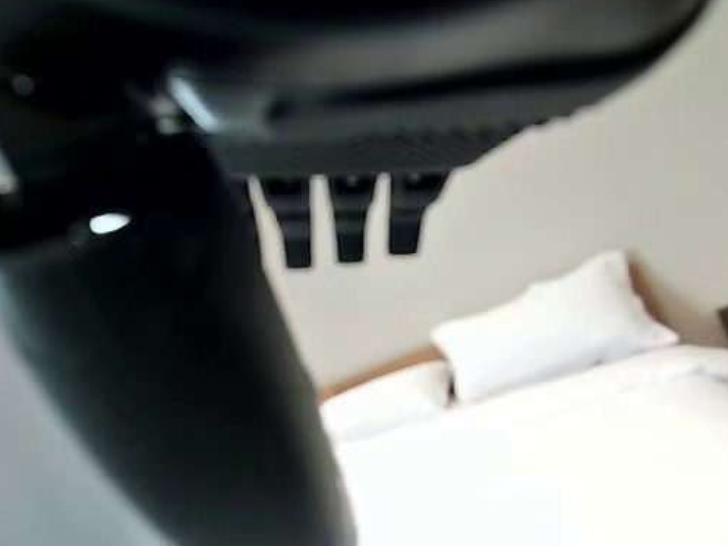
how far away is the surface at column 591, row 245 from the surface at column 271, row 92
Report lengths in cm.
130.9
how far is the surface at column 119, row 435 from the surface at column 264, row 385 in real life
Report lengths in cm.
2.3
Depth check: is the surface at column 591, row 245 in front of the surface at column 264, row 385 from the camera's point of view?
No
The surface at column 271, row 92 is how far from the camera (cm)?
5.9
